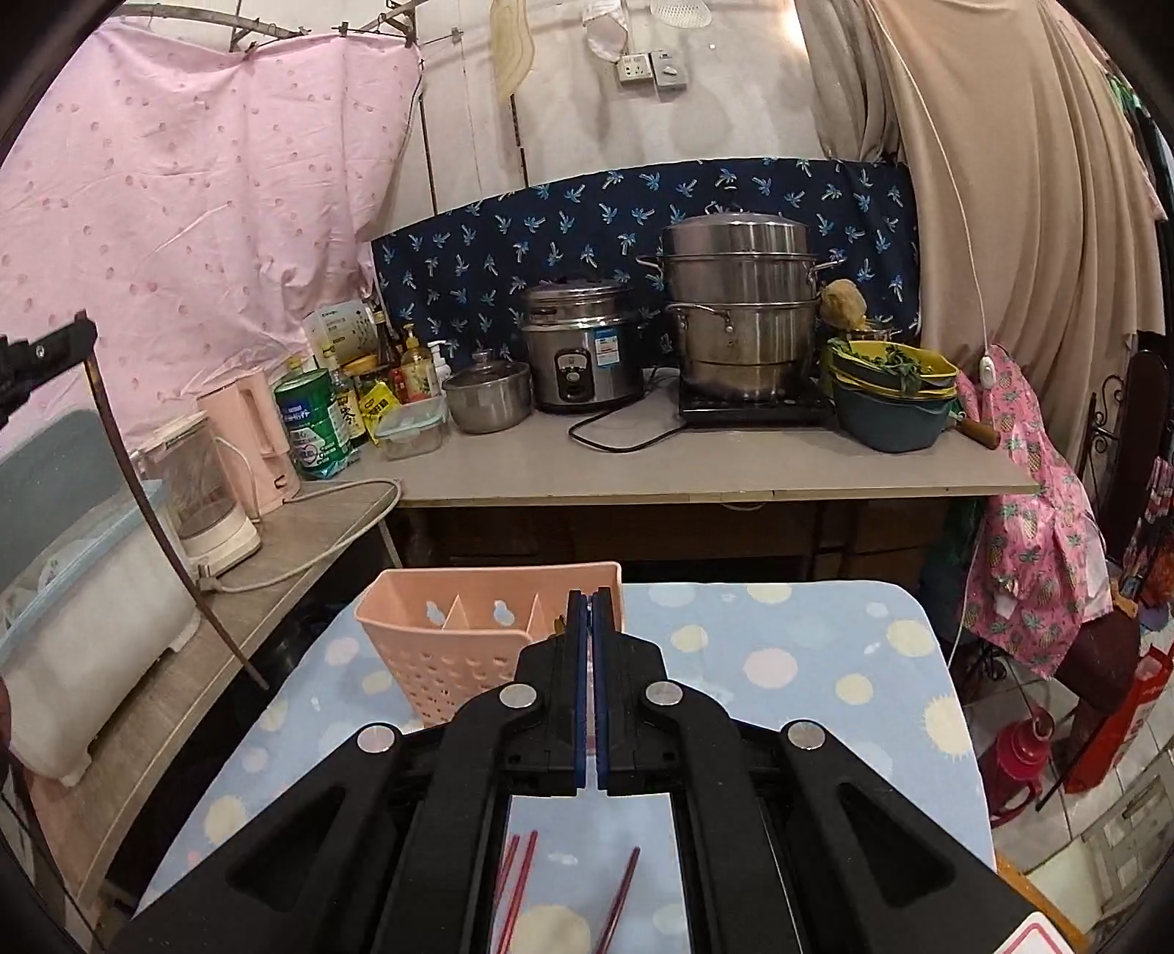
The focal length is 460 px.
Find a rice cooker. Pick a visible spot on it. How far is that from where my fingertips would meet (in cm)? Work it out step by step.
Where the fingertips would meet: at (594, 618), depth ≈ 12.9 cm
Rice cooker: at (580, 329), depth ≈ 83.7 cm
Forward = object depth − fingertip depth = 83.7 − 12.9 = 70.8 cm
Right of the fingertips ≈ -2.0 cm
Down from the fingertips ≈ -35.0 cm
Distance = √(forward² + right² + down²) = √(70.8² + (-2.0)² + (-35.0)²) = 79.0 cm
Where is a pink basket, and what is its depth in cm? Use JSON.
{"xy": [450, 634], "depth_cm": 26.6}
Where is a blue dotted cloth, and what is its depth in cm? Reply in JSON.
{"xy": [850, 657], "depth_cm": 35.2}
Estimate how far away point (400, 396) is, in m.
1.04
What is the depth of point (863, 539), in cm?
71.1
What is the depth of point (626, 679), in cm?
8.5
